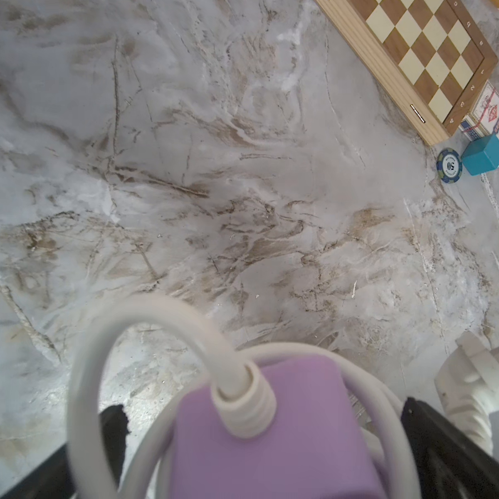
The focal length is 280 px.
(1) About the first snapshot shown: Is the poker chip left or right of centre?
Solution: Right.
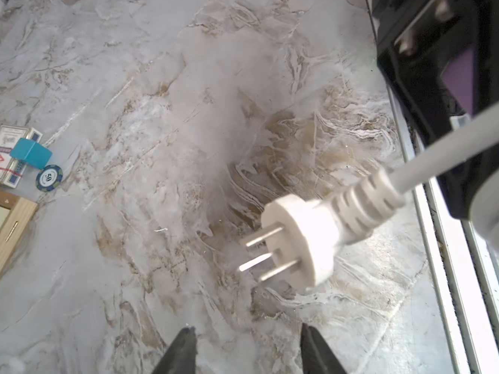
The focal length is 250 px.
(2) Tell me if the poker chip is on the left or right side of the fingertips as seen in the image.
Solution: Left.
